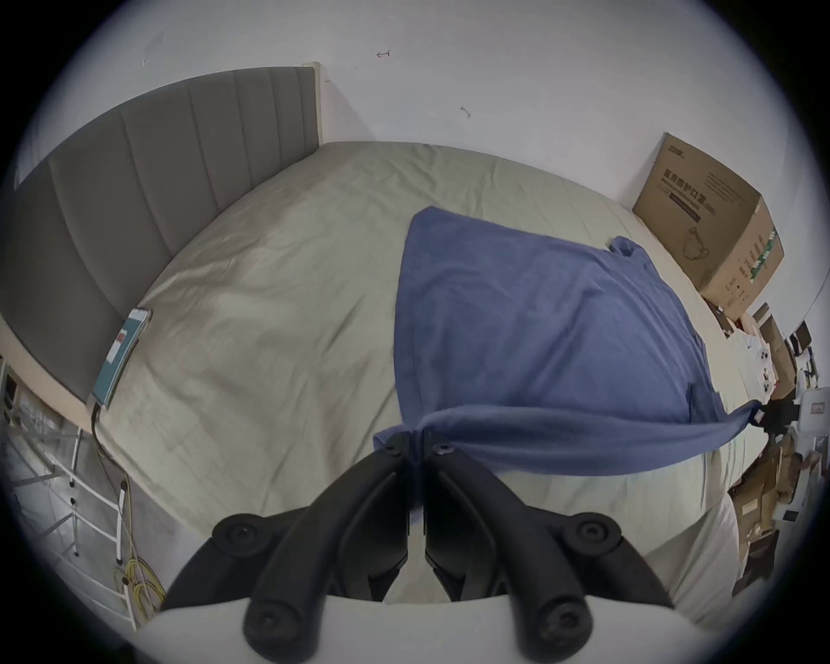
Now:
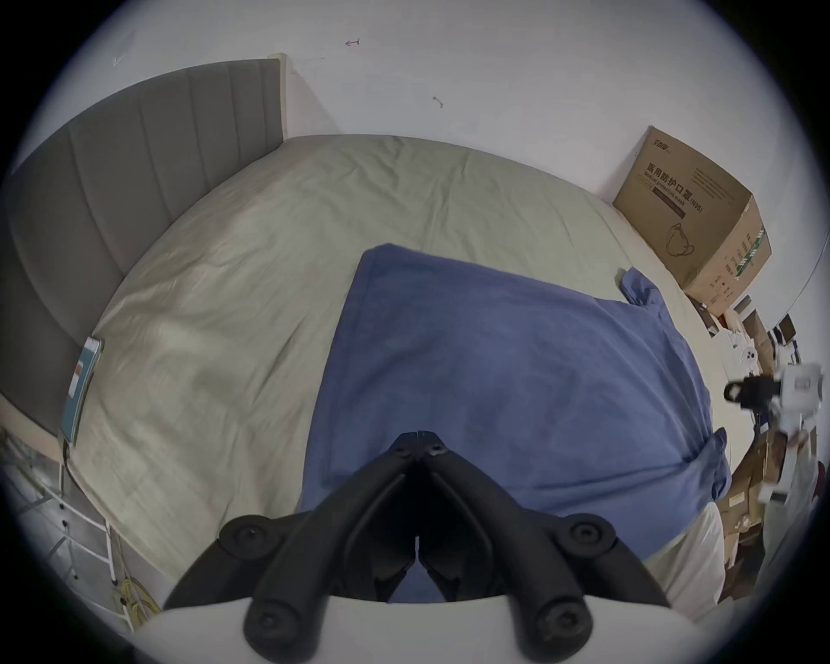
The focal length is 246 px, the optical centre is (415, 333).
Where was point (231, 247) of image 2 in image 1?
[288, 233]
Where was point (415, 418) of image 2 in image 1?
[466, 372]
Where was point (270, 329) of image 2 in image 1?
[335, 299]
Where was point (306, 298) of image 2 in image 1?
[366, 276]
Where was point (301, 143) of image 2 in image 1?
[337, 148]
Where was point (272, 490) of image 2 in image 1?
[337, 432]
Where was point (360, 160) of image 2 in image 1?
[398, 165]
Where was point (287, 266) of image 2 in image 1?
[346, 250]
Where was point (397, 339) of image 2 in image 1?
[448, 310]
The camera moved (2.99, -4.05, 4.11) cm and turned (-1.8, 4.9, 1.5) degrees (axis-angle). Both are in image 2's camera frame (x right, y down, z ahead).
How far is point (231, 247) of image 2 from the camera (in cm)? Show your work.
Match in image 1: (288, 233)
Lens distortion: too large to triangulate
Depth by eye ≈ 28.1 cm
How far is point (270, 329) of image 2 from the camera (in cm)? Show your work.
Match in image 1: (335, 299)
Lens distortion: too large to triangulate
Depth by eye ≈ 21.8 cm
